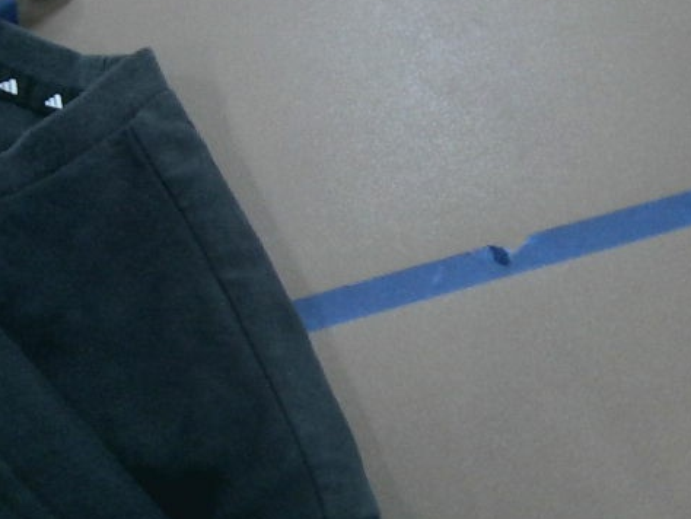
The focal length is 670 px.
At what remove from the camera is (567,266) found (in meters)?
0.19

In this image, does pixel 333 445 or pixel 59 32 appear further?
pixel 59 32

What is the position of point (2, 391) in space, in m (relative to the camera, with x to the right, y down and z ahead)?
(-0.086, 0.033, 0.165)

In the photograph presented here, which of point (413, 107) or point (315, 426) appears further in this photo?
point (413, 107)

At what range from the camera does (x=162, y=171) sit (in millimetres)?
185

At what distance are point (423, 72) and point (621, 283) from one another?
87mm

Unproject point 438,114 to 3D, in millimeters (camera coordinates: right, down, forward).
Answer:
(28, -45, 209)

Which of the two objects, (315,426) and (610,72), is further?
(610,72)

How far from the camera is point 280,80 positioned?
21.5 cm

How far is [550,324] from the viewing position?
0.18m

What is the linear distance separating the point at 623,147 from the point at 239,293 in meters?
0.12

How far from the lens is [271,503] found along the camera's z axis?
0.540ft

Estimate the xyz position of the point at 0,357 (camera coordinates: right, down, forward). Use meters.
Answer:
(-0.089, 0.025, 0.169)

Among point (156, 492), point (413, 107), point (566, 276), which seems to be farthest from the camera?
point (413, 107)

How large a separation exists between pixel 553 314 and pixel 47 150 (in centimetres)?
14.8

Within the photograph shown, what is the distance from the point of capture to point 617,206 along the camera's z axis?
0.20 metres

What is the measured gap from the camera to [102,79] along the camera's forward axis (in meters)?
0.19

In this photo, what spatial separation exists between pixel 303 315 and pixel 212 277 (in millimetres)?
28

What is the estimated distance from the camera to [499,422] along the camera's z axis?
174 mm

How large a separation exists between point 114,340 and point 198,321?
24 millimetres

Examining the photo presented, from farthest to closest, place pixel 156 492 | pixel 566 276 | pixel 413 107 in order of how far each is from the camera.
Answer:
pixel 413 107
pixel 566 276
pixel 156 492

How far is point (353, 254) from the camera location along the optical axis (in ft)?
0.63

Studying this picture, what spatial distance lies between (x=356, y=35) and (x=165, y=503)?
153 mm
